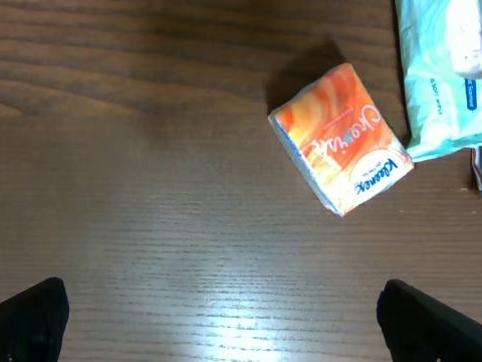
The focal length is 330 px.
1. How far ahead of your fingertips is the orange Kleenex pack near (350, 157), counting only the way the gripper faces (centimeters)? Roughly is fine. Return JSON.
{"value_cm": 10}
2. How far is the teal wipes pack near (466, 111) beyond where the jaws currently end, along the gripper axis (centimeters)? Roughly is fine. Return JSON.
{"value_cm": 11}
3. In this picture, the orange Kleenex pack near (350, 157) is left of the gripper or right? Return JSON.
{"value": "right"}
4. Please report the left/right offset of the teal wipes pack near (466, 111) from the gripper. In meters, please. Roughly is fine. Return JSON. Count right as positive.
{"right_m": 0.14}
